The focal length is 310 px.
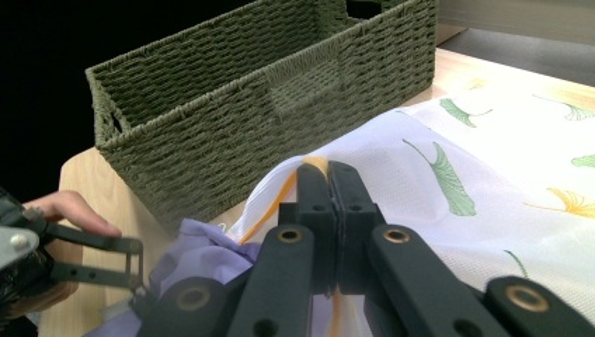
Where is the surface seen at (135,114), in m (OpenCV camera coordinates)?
(-0.248, -0.082, 0.465)

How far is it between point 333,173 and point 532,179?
10.02 inches

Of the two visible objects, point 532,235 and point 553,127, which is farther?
point 553,127

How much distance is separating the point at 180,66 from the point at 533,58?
1437mm

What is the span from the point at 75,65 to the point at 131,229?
691 mm

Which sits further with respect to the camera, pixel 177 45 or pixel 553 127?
pixel 177 45

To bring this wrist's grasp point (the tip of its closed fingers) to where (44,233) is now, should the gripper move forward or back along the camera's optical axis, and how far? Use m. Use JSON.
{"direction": "forward", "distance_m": 0.066}

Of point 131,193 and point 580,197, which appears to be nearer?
point 580,197

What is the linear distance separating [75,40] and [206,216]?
2.482 feet

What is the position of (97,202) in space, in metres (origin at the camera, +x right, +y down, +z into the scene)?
(-0.256, 0.045, 0.389)

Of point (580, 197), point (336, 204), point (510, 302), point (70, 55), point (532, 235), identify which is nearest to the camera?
point (510, 302)

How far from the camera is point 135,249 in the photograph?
7.84 inches

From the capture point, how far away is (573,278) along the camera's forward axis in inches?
7.64

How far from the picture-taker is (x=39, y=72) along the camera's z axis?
76.2 centimetres

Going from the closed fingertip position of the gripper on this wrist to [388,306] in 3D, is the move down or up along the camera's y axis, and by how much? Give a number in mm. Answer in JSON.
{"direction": "down", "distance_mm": 24}

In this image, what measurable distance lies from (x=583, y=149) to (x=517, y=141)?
0.164 feet

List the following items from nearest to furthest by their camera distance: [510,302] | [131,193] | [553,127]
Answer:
[510,302], [553,127], [131,193]

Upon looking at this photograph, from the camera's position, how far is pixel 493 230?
0.760 ft

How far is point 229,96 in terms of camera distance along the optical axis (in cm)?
26.8

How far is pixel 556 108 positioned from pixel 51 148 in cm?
111.2

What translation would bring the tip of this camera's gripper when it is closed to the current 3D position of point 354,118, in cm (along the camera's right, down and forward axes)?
(5.9, -6.5, 24.7)

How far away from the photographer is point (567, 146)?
0.284m

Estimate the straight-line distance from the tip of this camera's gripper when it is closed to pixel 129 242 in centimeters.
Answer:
15.3

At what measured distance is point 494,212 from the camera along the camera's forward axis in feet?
0.797

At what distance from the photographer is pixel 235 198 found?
323 mm

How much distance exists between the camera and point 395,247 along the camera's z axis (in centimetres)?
6.7

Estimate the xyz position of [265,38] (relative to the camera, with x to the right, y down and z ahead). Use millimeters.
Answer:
(-53, -220, 517)
